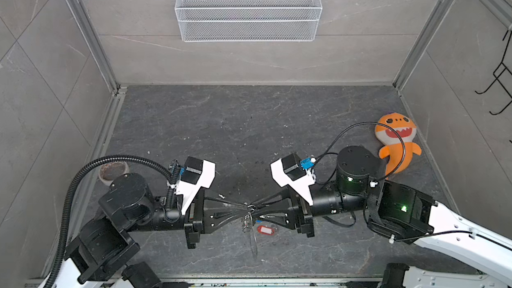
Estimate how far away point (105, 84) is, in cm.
121.6
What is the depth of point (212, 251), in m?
0.827
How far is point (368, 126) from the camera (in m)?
1.090
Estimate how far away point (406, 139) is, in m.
0.971
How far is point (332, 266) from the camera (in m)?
0.805
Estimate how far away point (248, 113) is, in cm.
113.6
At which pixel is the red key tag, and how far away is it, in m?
(263, 229), 0.858 m
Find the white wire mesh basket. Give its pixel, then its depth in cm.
(200, 18), 95.2 cm
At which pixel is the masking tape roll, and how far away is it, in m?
(109, 171), 0.982 m
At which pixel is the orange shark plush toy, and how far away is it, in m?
(396, 131), 0.982 m
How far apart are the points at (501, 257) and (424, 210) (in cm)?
10.7
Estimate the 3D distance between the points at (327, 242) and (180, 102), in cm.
71.5
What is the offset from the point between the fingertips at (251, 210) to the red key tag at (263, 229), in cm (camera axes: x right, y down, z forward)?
4.3, 16.3, 32.3
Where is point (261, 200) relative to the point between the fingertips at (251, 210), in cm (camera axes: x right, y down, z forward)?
1.7, -2.0, -0.3
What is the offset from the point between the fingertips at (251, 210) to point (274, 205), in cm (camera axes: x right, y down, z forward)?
3.8, -1.9, -2.7
